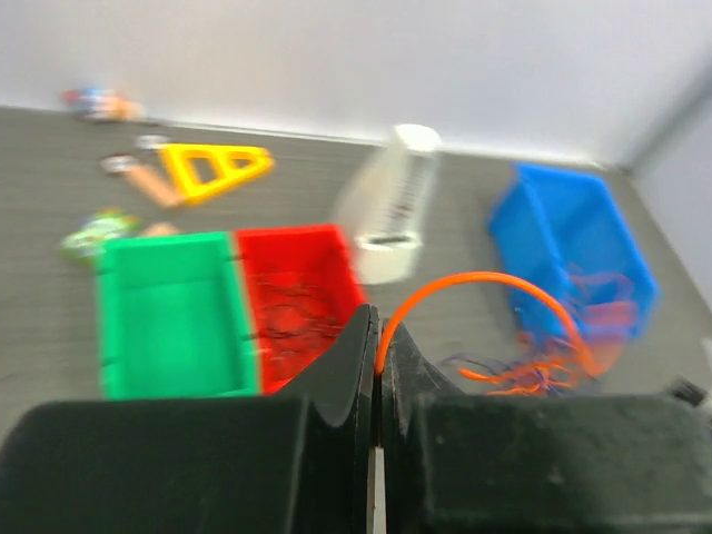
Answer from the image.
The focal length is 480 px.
Give me the range from the camera to point <656, 207>. Give it in centimeters. Leave out the unit. 91.3
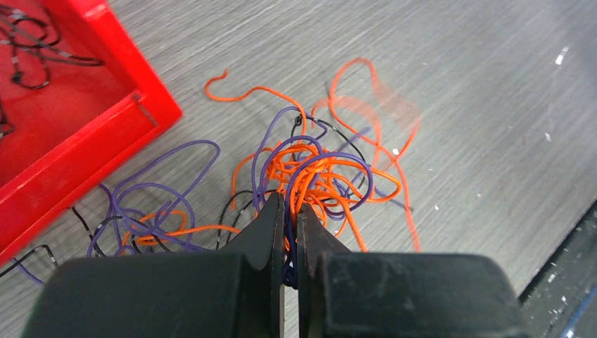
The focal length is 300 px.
Give me the range from the camera to point <409, 63>. Give it in centimeters. Leave out the unit. 25.2
